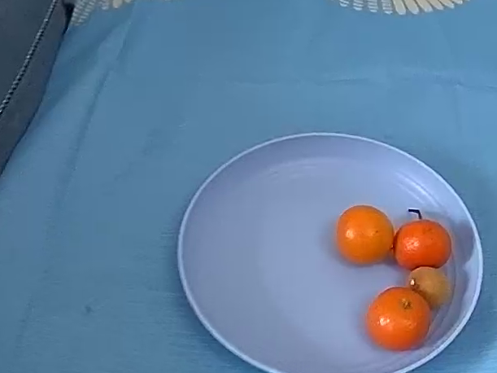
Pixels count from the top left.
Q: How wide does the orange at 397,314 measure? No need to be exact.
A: I'd estimate 38 millimetres.
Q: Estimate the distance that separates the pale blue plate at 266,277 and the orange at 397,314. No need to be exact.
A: ~91 millimetres
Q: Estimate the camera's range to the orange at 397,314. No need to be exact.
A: The camera is 345 millimetres from the orange at 397,314.
